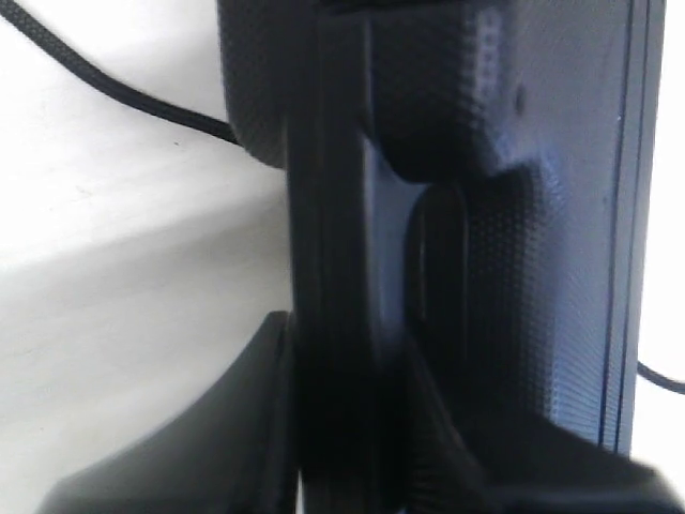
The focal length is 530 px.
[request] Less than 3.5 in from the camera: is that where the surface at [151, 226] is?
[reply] No.
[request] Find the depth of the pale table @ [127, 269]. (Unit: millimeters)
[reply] Approximately 221 mm.
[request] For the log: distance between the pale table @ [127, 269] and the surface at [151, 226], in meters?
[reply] Approximately 0.020 m.
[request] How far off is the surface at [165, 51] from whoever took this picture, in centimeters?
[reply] Approximately 21.0 cm.
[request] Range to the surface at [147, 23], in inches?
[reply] Approximately 8.1 in.
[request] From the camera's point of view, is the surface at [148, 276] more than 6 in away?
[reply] Yes.
